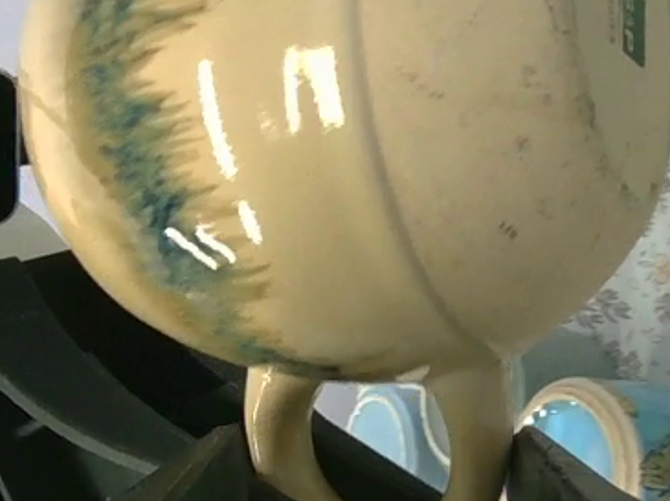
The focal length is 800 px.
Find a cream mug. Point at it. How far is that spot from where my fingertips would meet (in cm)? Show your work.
Where the fingertips would meet: at (374, 444), depth ≈ 14.9 cm
Cream mug: at (346, 81), depth ≈ 9.2 cm
Forward = object depth - fingertip depth = 9.2 - 14.9 = -5.7 cm
Right of the fingertips ≈ -0.3 cm
Down from the fingertips ≈ -4.9 cm
Distance = sqrt(forward^2 + right^2 + down^2) = sqrt((-5.7)^2 + (-0.3)^2 + (-4.9)^2) = 7.5 cm
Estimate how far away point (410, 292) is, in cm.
10.3
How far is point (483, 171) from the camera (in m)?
0.097
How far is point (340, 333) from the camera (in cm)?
11.0
